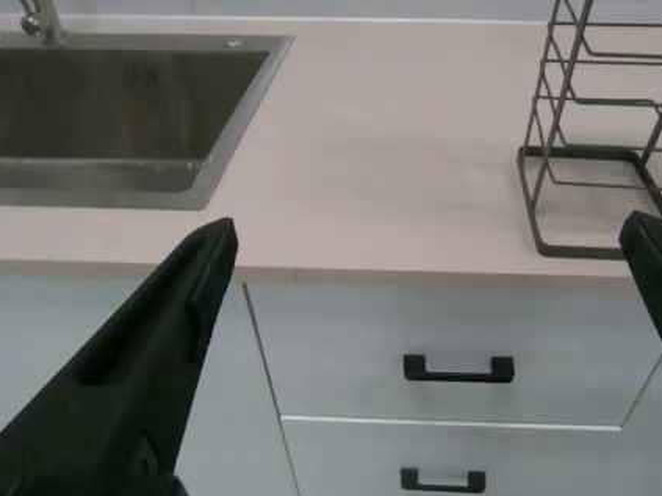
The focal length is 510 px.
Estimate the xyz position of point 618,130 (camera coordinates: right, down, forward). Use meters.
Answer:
(0.317, -0.130, 0.533)

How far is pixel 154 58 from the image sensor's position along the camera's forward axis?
29.68 inches

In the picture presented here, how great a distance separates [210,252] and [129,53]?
2.420 feet

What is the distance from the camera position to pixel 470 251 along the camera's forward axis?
394 mm

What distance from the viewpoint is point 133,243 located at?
0.428 metres

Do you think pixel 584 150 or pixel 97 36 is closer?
pixel 584 150

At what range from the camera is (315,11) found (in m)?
0.838

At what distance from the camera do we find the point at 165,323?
9.6cm

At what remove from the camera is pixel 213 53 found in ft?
2.422

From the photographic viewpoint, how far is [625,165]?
1.525ft

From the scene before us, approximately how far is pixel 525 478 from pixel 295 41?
2.208 feet

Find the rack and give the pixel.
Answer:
(648, 116)

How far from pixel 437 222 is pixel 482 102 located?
24.4 cm

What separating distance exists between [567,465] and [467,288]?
34.4 centimetres

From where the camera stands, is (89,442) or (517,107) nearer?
(89,442)

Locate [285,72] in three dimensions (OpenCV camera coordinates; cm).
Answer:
(-5.5, -22.3, 67.7)

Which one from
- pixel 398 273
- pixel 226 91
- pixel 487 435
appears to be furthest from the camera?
pixel 226 91

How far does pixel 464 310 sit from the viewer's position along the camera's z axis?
41.7cm
